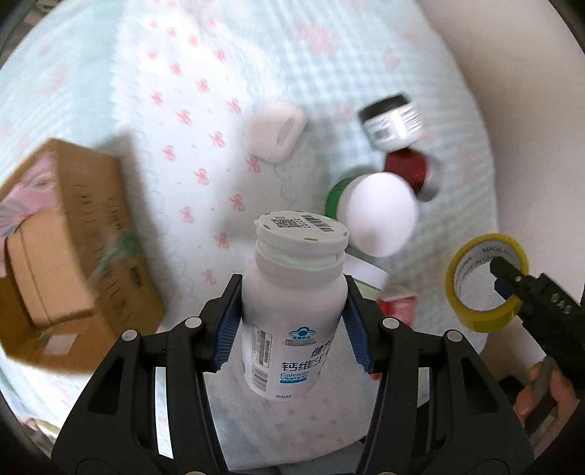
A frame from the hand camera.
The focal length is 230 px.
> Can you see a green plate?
no
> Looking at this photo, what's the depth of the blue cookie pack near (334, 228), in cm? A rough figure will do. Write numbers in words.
no blue cookie pack in view
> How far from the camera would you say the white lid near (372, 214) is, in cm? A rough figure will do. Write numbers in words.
fourteen centimetres
